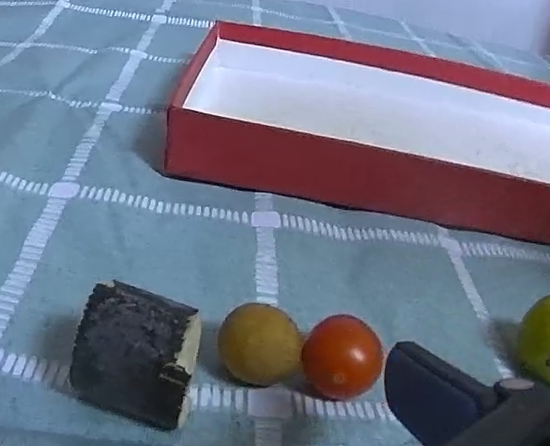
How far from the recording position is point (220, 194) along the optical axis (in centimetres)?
28.2

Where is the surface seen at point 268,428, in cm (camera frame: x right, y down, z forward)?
(-0.1, 5.9, 17.3)

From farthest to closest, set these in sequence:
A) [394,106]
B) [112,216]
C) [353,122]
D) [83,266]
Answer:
[394,106] > [353,122] > [112,216] > [83,266]

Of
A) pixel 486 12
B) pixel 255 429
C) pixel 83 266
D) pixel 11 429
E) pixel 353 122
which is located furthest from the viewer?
pixel 486 12

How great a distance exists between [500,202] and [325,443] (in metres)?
0.161

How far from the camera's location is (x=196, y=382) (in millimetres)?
183

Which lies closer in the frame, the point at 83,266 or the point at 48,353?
the point at 48,353

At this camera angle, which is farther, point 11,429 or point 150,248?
point 150,248

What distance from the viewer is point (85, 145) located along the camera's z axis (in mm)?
299

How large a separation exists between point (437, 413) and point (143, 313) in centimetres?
8.0

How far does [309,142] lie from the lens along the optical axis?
0.888ft

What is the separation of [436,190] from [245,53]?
8.04 inches

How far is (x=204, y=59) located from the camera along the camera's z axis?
1.207ft

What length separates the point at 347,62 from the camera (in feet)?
1.426

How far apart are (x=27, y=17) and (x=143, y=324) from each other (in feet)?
1.354

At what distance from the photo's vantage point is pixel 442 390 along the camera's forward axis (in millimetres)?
112

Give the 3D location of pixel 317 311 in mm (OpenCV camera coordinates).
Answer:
(16, 32, 224)

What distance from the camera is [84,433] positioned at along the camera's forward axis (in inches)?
6.14

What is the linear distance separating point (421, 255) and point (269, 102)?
0.163 meters

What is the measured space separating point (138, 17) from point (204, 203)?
1.028 ft

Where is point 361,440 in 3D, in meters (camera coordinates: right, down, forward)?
(0.027, 0.064, 0.174)

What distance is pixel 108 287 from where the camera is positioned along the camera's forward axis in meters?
0.164
